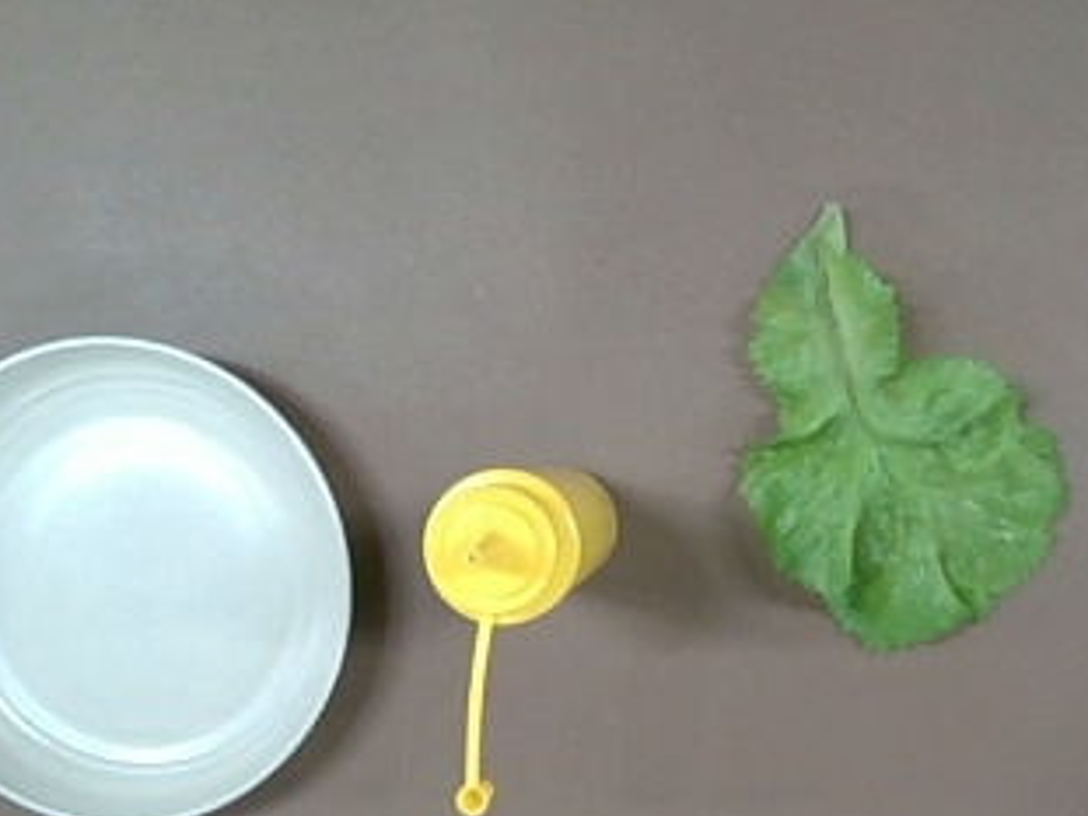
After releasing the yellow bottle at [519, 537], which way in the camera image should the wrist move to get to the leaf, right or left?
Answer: Right
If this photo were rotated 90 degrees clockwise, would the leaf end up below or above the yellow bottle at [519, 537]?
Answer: Below
